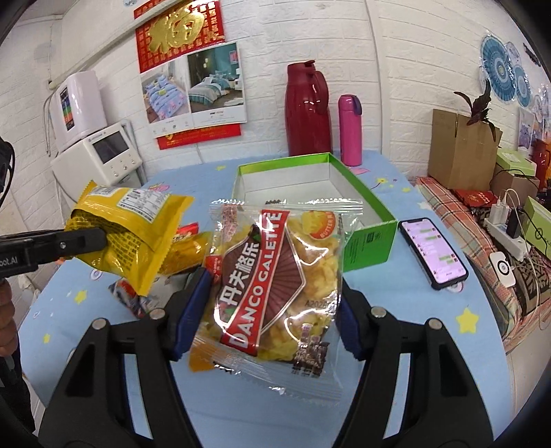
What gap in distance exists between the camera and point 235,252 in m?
0.109

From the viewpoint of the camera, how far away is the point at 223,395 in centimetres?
14.7

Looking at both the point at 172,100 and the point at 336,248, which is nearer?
the point at 336,248

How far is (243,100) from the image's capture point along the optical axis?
60.1cm

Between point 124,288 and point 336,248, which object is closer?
point 336,248

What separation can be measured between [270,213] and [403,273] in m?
0.227

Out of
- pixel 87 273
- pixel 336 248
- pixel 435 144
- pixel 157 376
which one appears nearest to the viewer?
pixel 157 376

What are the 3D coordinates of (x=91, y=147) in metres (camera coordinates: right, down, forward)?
(-0.636, -0.251, 0.544)

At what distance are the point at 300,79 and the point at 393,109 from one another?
0.338m

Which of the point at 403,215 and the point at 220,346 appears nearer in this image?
the point at 220,346

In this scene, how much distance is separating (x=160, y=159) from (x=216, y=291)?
0.851 meters

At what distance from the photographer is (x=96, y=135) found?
0.568 m

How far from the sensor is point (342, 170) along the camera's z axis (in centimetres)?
38.6

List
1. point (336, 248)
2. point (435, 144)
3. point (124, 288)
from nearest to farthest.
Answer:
point (336, 248) → point (124, 288) → point (435, 144)

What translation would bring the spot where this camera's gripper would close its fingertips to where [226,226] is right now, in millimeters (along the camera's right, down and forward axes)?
(-24, -31, -8)

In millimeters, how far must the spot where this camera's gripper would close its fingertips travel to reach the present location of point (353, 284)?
161

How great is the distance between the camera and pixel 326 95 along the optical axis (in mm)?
445

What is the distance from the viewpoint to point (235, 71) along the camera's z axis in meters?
0.549

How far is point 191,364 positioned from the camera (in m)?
0.177

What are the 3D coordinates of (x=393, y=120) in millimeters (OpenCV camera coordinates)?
(427, -324, 563)

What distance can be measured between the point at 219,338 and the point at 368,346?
64mm

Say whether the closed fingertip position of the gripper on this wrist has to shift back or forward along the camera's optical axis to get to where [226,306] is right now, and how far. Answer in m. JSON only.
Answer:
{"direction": "back", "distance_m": 0.037}

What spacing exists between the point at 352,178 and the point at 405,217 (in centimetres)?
12.3

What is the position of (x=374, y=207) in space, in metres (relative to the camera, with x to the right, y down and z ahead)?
(0.156, -0.012, 0.277)

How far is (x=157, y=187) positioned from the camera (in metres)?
0.664

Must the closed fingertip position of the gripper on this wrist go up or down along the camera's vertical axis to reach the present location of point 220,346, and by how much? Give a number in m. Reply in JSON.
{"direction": "down", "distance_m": 0.023}

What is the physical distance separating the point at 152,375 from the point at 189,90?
2.525 ft
